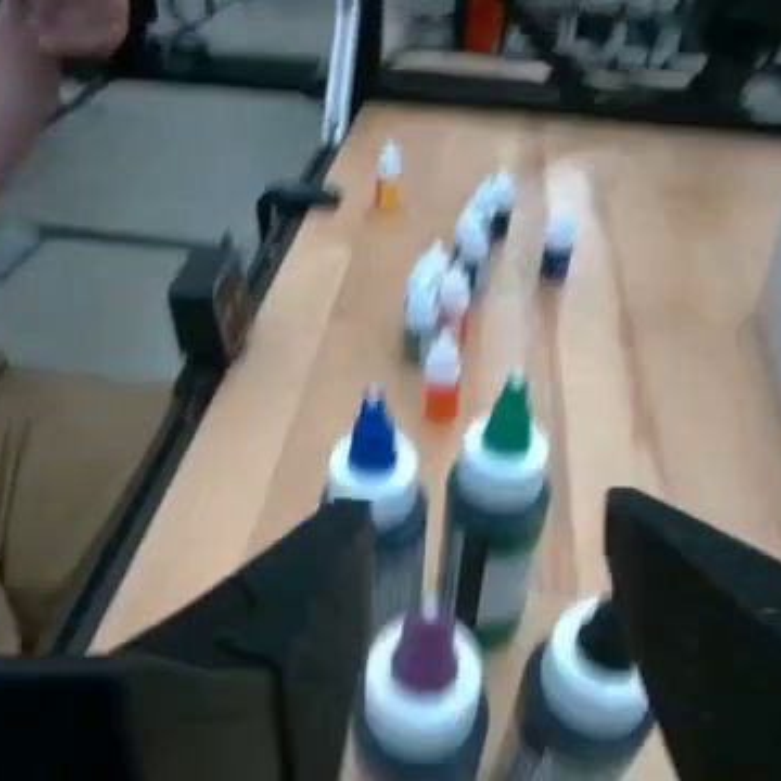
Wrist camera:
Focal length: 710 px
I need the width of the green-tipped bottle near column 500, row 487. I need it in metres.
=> 0.031 metres
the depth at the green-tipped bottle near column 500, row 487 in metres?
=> 0.213 metres
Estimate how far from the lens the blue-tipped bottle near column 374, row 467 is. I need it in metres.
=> 0.204 metres
